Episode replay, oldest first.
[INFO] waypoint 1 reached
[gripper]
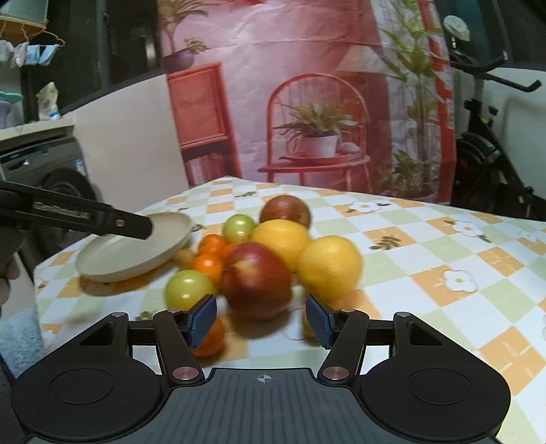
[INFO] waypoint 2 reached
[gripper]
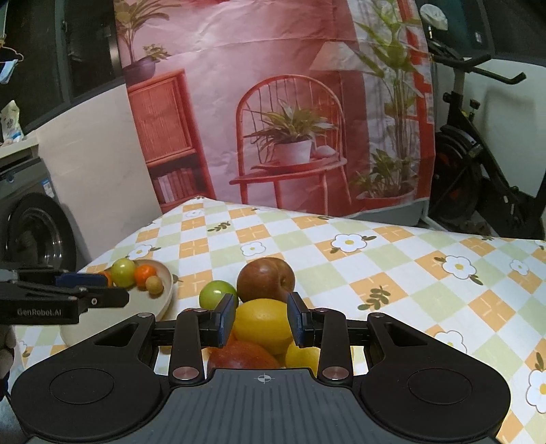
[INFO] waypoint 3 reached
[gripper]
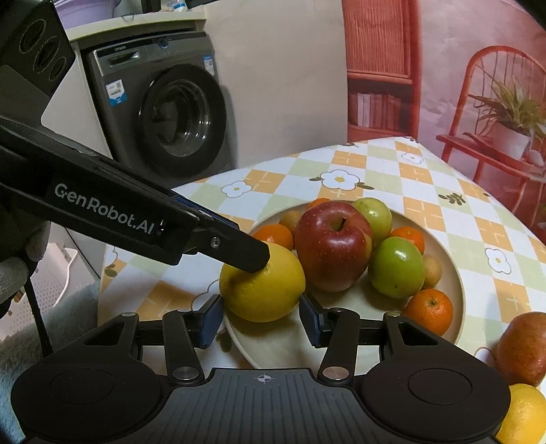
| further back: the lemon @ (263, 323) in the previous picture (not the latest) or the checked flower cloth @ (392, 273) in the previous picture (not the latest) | the checked flower cloth |
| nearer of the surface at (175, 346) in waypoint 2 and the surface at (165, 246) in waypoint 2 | the surface at (175, 346) in waypoint 2 |
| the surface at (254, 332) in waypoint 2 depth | 215 millimetres |
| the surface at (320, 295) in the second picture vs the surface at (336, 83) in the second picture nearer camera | the surface at (320, 295) in the second picture |
